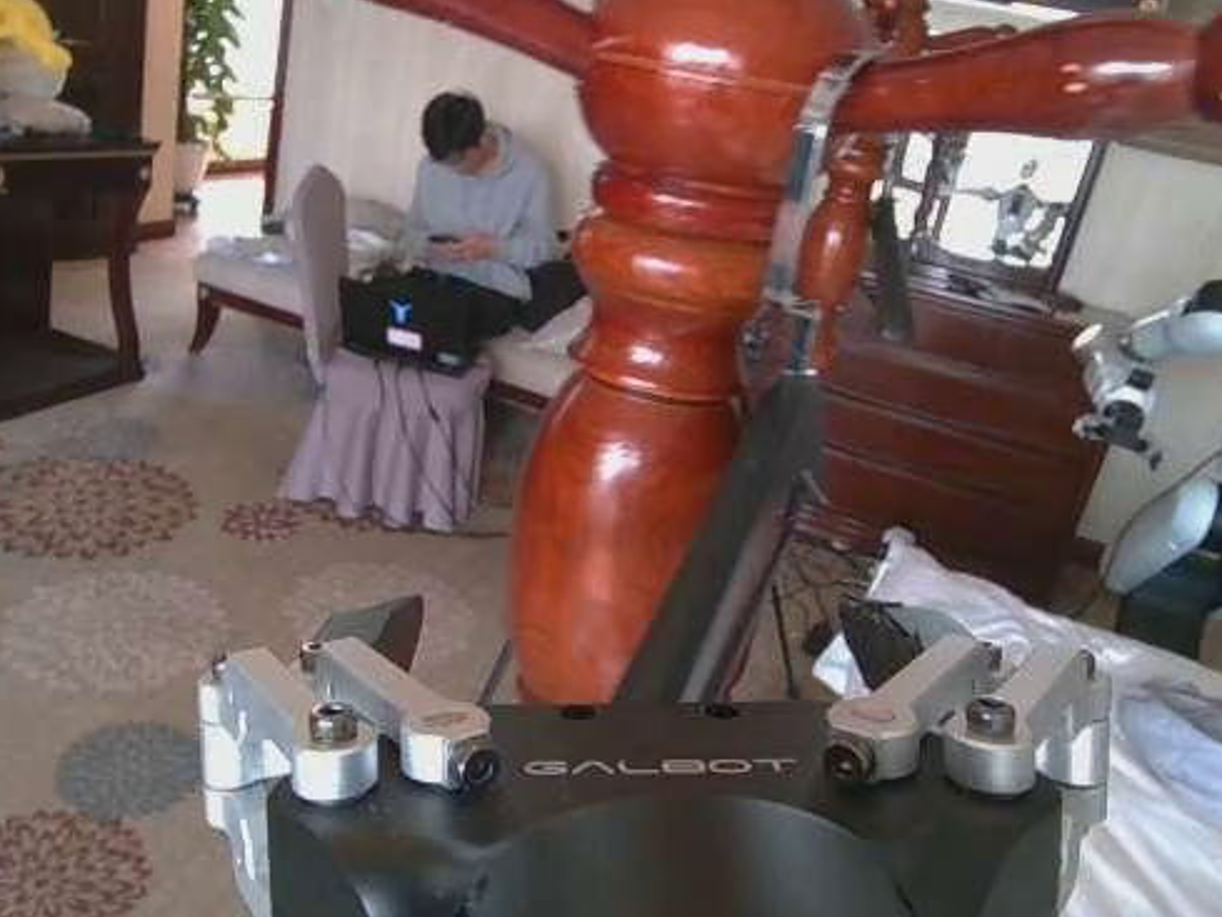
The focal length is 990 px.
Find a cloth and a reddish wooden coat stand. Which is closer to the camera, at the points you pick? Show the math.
Cloth: pixel (503, 203), depth: about 309.9 cm
Reddish wooden coat stand: pixel (708, 36), depth: about 27.5 cm
Comparison: 27.5 < 309.9
Closer: reddish wooden coat stand
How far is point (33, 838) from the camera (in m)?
1.574
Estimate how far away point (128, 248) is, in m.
3.184
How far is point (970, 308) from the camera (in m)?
2.917
